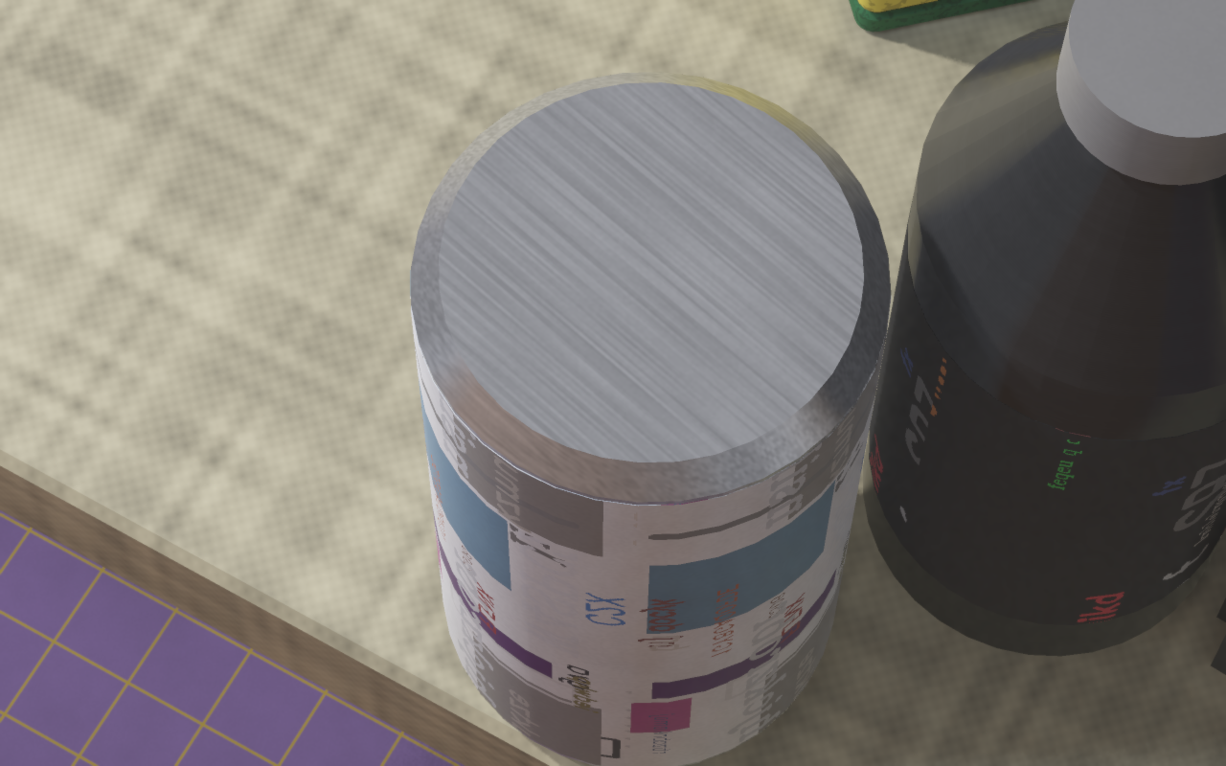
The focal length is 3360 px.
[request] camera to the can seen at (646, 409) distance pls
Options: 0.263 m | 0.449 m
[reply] 0.449 m
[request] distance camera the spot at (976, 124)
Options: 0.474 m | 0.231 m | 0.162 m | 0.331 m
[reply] 0.474 m
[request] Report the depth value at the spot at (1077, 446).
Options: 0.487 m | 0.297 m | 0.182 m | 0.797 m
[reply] 0.487 m
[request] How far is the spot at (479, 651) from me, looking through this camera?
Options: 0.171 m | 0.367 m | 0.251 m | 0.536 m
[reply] 0.536 m
